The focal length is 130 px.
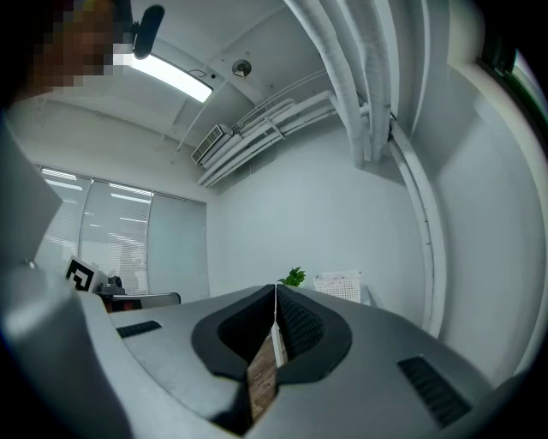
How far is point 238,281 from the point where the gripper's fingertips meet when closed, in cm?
234.0

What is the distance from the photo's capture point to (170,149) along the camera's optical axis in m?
2.087

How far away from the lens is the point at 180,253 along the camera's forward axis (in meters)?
1.985

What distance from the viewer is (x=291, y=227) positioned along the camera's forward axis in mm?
1667

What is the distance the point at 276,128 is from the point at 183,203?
2160 millimetres

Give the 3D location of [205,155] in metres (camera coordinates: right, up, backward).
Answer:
(-1.234, 1.125, -1.983)

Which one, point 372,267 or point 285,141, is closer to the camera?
point 372,267

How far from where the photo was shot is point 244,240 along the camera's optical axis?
7.047ft

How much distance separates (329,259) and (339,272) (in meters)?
0.319

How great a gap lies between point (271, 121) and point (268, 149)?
2.517ft

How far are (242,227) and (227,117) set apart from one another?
6.578ft

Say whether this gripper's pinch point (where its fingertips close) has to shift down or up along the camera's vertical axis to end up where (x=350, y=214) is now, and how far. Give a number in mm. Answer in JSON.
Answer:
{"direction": "up", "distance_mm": 103}

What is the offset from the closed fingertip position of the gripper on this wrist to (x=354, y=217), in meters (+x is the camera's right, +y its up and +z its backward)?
(0.843, 0.075, -1.140)

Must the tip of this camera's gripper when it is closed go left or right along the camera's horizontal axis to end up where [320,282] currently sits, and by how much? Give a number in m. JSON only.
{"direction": "right", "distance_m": 0.352}

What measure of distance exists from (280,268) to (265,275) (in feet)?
0.987

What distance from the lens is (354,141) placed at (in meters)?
0.875

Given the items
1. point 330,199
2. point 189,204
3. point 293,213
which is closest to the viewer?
point 330,199

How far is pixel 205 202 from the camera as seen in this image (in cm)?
260.8

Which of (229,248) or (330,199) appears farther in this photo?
(229,248)

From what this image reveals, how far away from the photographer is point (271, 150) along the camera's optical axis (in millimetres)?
2133

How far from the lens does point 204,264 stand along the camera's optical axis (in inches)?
90.79

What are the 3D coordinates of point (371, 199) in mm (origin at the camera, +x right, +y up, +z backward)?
(1003, 210, -1162)

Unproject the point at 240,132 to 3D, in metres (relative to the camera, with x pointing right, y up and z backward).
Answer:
(-0.544, 1.354, -1.757)

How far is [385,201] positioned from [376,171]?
1.176 feet

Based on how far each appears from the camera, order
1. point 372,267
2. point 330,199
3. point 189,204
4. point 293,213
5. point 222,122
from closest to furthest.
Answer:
point 372,267, point 330,199, point 293,213, point 222,122, point 189,204

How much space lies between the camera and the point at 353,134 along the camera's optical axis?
81.0 cm

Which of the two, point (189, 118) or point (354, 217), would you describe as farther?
point (189, 118)
